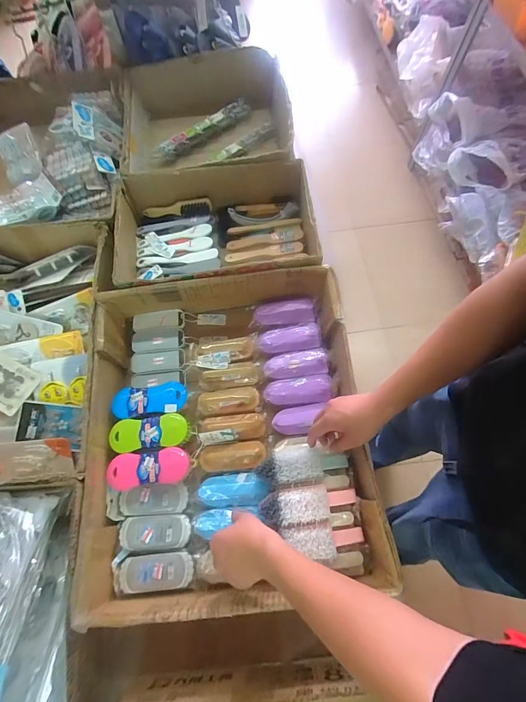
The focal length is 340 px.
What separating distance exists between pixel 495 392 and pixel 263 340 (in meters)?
0.443

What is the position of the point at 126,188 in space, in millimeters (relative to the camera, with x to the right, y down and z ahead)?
(-327, -391, 803)

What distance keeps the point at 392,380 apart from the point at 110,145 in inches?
38.85

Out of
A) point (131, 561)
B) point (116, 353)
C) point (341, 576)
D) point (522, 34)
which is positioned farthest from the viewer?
point (522, 34)

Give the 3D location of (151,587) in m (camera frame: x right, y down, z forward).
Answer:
(-0.196, 0.412, 0.596)

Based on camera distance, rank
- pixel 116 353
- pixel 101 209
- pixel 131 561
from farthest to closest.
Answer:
pixel 101 209 > pixel 116 353 > pixel 131 561

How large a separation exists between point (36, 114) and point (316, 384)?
121.1cm

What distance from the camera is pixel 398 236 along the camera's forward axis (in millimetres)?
1747

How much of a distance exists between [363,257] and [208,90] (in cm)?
106.0

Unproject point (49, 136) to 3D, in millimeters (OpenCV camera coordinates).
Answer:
(-607, -613, 945)

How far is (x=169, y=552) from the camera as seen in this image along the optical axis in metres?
0.617

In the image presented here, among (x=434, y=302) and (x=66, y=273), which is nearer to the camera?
(x=66, y=273)

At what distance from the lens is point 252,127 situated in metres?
1.039

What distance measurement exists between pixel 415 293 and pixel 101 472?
1.541 meters

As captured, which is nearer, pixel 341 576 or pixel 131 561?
pixel 341 576

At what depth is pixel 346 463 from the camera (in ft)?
2.085

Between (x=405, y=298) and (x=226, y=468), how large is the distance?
52.62 inches

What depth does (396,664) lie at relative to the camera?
29.3 cm

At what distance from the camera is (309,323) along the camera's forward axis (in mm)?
771

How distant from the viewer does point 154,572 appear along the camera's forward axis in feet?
1.965

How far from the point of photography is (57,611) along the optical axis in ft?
1.780

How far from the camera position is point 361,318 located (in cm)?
161.0
